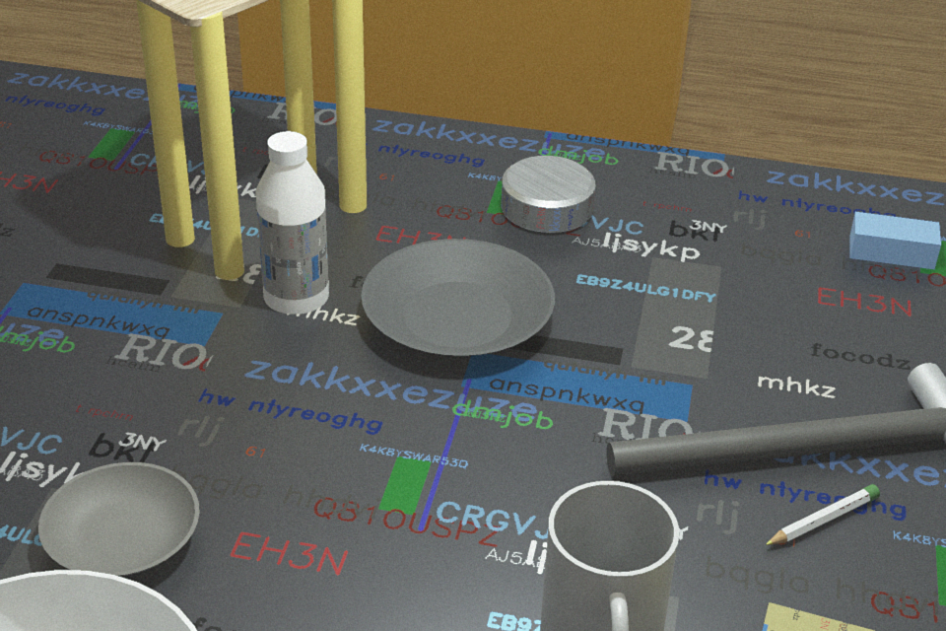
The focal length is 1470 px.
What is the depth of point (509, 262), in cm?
125.6
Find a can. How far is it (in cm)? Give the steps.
Position in the image: (548, 194)
Edge pixels: (502, 194), (594, 194)
Size in pixels = 594 - 502 = 92 px
Physical size ≈ 8.3 cm
Distance = focal length * physical size / size in pixels = 1470 * 8.3 / 92 = 132.6 cm
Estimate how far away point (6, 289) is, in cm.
123.9
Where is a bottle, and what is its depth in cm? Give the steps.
Position in the image: (292, 229)
Edge pixels: (258, 225), (325, 220)
Size in pixels = sqrt((325 - 258)^2 + (225 - 220)^2) = 67 px
Physical size ≈ 5.4 cm
Distance = focal length * physical size / size in pixels = 1470 * 5.4 / 67 = 118.5 cm
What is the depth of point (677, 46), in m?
2.550
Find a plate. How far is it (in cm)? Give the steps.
Position in the image: (457, 297)
Edge pixels: (362, 297), (554, 297)
Size in pixels = 554 - 362 = 192 px
Physical size ≈ 15.8 cm
Distance = focal length * physical size / size in pixels = 1470 * 15.8 / 192 = 121.0 cm
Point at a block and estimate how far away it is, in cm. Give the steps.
Position in the image: (895, 240)
Edge pixels: (892, 263), (898, 217)
Size in pixels = sqrt((898 - 892)^2 + (263 - 217)^2) = 46 px
Physical size ≈ 4.3 cm
Distance = focal length * physical size / size in pixels = 1470 * 4.3 / 46 = 137.4 cm
